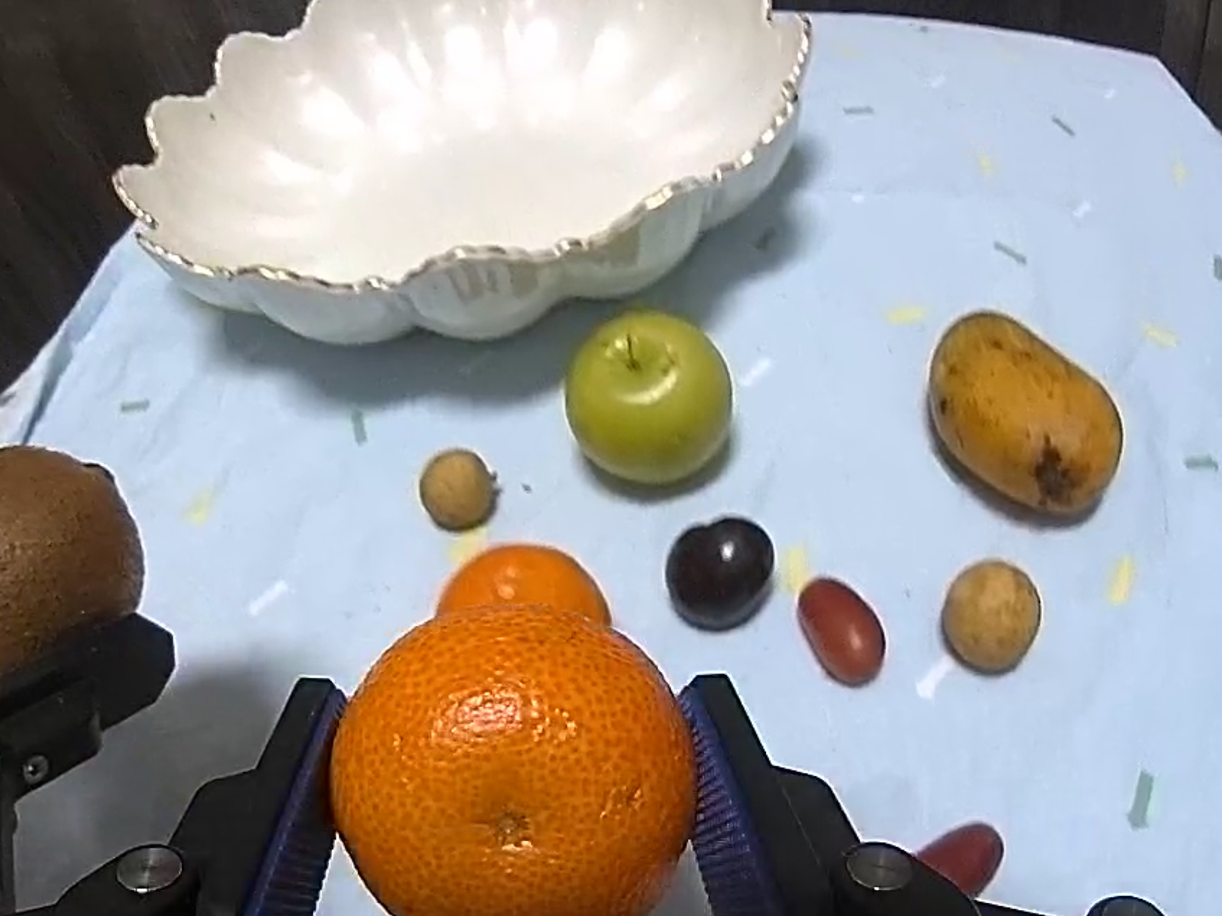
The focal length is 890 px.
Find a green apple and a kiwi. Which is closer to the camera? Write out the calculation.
Green apple: at (644, 393), depth ≈ 23.8 cm
Kiwi: at (10, 550), depth ≈ 13.4 cm
Depths: 13.4 < 23.8
Closer: kiwi
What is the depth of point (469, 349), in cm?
31.9
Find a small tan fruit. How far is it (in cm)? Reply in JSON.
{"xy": [460, 491], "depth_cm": 25.9}
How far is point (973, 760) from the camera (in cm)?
18.6
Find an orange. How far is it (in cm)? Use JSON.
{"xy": [508, 765], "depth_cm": 9.2}
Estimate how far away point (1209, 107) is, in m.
0.367
